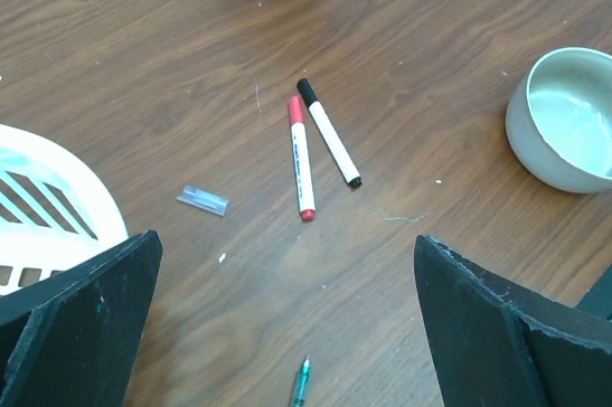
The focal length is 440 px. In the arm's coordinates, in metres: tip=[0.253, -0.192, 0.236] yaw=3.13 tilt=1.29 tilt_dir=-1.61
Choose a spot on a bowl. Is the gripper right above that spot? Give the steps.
Bowl: at (587, 120)
Going straight down, the gripper lands at: (270, 323)
Offset right in the picture ≈ 0.329 m
Offset up in the picture ≈ 0.206 m
Picture right, in the arm's axes = (cos(yaw), sin(yaw)) = (cos(3.13), sin(3.13)) = (-1.000, 0.012)
Picture up, in the arm's axes = (-sin(yaw), cos(yaw)) = (-0.012, -1.000)
Move = offset right · picture right + offset up · picture up = 0.329 · (-1.000, 0.012) + 0.206 · (-0.012, -1.000) = (-0.331, -0.202) m
New position = tip + move = (0.253, -0.192) + (-0.331, -0.202) = (-0.078, -0.394) m
Distance to move = √((-0.331)² + (-0.202)²) = 0.388 m
Lined up (within 0.02 m)? 0.388 ≥ 0.02, so no
